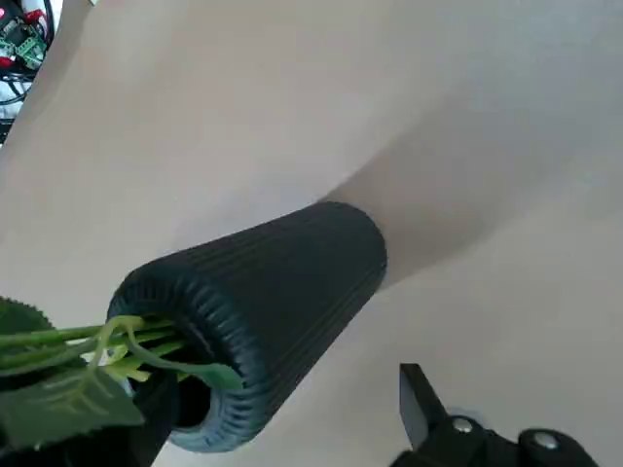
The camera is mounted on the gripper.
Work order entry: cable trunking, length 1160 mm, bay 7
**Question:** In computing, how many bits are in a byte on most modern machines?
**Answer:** Eight

**Question:** Compared with the surface at (78,449), is the surface at (514,440) closer to the camera? (yes/no)
**Answer:** No

**Question:** The surface at (233,413) and the vase at (307,278): how much farther off is the second one, in meters?
**Answer:** 0.044 metres

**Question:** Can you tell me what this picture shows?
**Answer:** A dark ribbed vase with green stems and leaves in it is on a pale surface, with part of a black gripper at the lower right and some electronics and wires at the top left.

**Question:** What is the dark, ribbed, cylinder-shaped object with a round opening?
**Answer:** A vase

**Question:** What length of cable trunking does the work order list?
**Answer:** 1160 mm

**Question:** Which sits closer to the camera, the surface at (188,370) or the surface at (458,76), in this frame?
**Answer:** The surface at (188,370)

